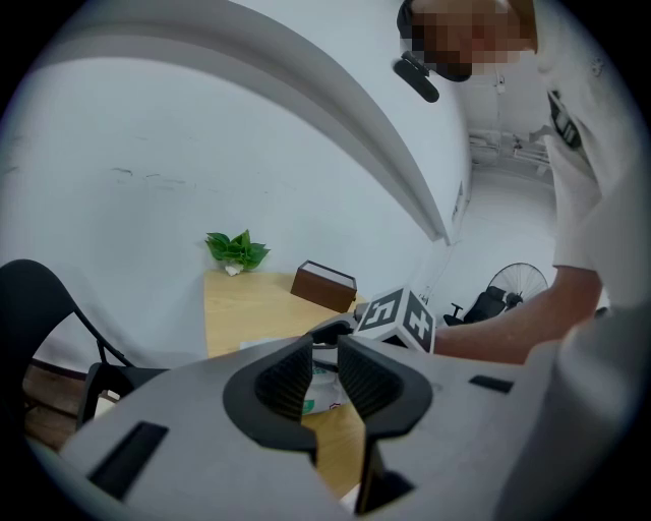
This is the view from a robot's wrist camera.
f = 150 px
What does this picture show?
A fisheye view past black gripper jaws shows a wooden table with a green plant and a brown box by a white wall, with a person in a light-coloured top on the right.
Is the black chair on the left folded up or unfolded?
The chair is unfolded.
Pick the farther one: the spot at (265, 385) or the spot at (444, 219).
spot at (444, 219)
What's the depth of the point near (323, 389) in this frame in inches?
7.7
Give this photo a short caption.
Gripper view of a tabletop
